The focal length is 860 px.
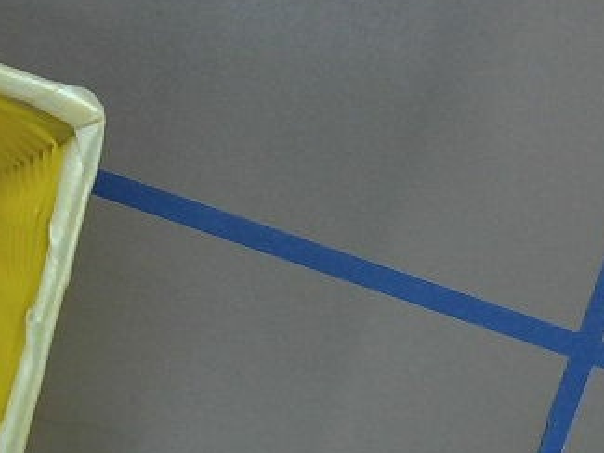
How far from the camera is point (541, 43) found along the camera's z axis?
1.163 feet

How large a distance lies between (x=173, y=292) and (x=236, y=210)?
0.131ft

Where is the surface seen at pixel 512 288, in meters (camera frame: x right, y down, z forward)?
(0.082, 0.025, 0.351)

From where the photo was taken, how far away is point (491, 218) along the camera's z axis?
0.35 metres

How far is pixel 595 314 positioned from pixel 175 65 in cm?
19.4

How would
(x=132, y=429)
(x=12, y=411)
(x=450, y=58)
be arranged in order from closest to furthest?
1. (x=12, y=411)
2. (x=132, y=429)
3. (x=450, y=58)

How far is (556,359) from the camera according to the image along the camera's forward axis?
1.162 feet

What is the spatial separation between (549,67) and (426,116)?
53mm

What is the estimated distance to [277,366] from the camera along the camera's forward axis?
0.33m

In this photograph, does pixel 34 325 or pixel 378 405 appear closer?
pixel 34 325

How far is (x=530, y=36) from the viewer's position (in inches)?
13.93

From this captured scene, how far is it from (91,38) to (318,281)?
0.419ft

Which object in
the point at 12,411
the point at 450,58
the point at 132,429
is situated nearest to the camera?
the point at 12,411

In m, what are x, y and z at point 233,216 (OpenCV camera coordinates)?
(-0.027, -0.004, 0.331)

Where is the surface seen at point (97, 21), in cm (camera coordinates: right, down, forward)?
(-7.8, -7.8, 32.4)

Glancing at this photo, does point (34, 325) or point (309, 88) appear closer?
point (34, 325)

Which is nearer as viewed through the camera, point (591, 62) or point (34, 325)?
point (34, 325)

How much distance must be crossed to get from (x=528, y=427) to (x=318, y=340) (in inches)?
3.63

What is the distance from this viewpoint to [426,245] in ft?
1.13

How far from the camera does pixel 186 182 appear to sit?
0.33 m

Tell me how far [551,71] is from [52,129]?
0.20m

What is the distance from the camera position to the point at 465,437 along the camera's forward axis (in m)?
0.35

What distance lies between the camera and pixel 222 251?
0.33 m
